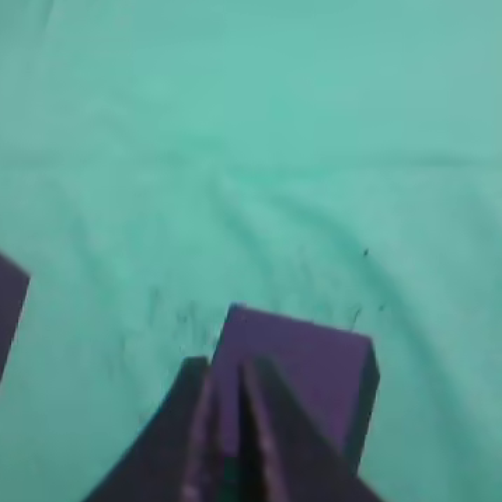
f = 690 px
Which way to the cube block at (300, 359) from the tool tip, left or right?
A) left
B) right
B) right
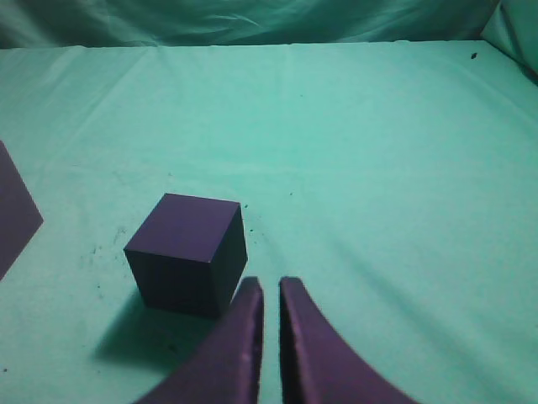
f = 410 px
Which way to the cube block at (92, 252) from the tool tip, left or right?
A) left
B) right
A) left
